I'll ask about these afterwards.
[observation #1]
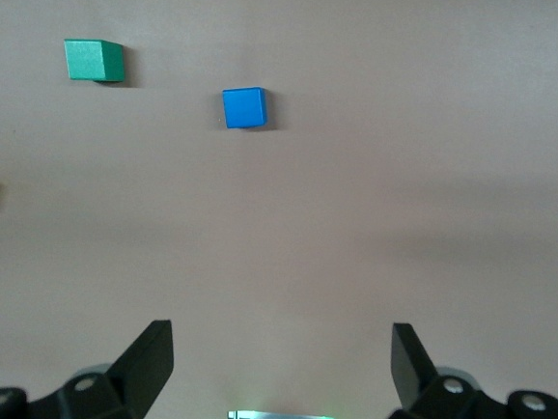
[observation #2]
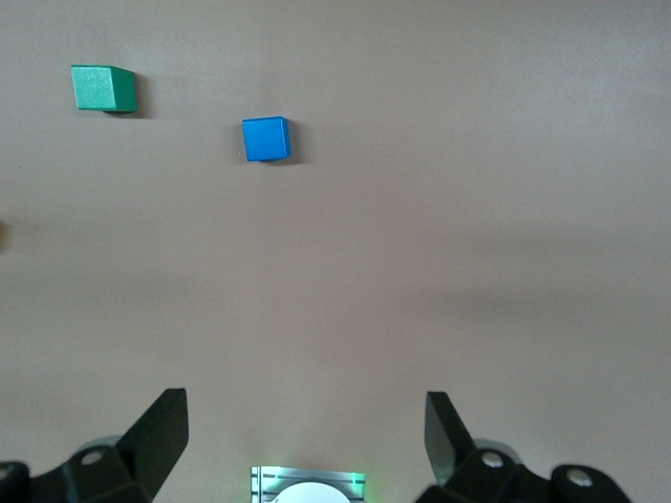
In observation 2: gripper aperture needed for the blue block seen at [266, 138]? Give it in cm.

5.5

